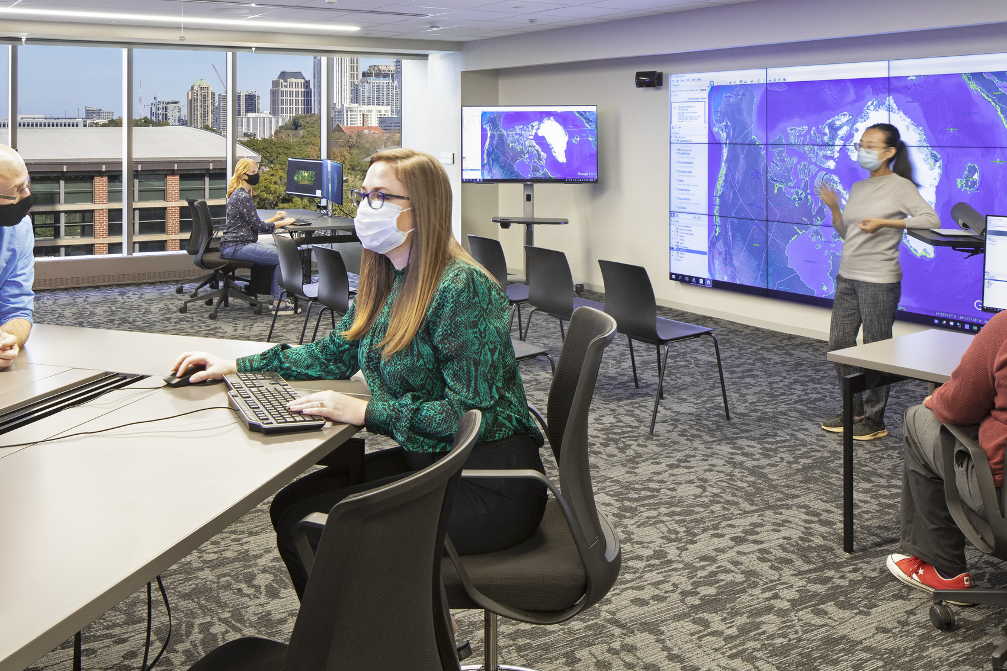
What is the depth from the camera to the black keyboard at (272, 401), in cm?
220.9
